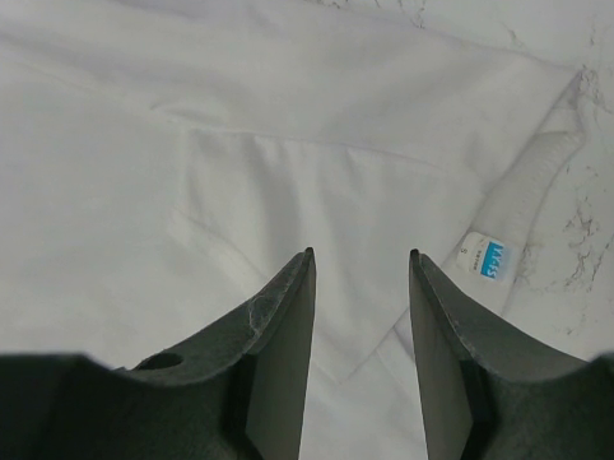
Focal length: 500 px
Should you shift left or right to be lined up with the small blue label? Answer: right
sideways move needed to align with the white cloth located at (175, 128) in cm? Answer: 11.4 to the left
if the hand moves 9 cm straight ahead, does it still fall short of the white cloth located at (175, 128) Answer: yep
